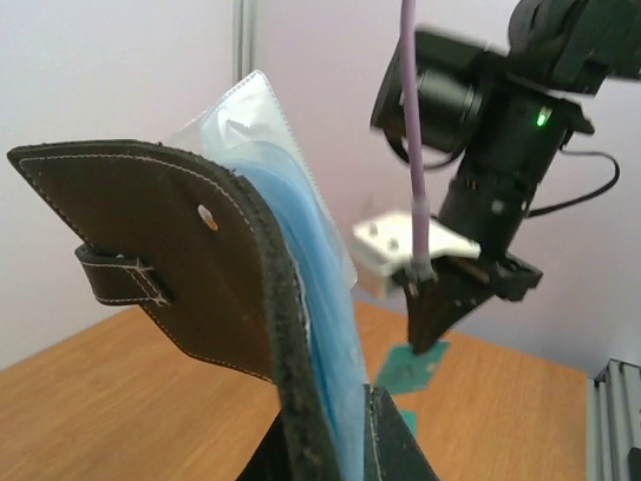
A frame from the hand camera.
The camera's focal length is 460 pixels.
farther from lens, the point at [365, 412] or the point at [600, 416] = The point at [600, 416]
depth at the point at [612, 287] = 69 centimetres
measured distance the point at [195, 84] to the point at [309, 159] = 24 centimetres
the point at [309, 159] distance from viewpoint = 88 centimetres
the point at [195, 84] z-depth = 80 centimetres
lens-to-point at [15, 335] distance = 62 centimetres
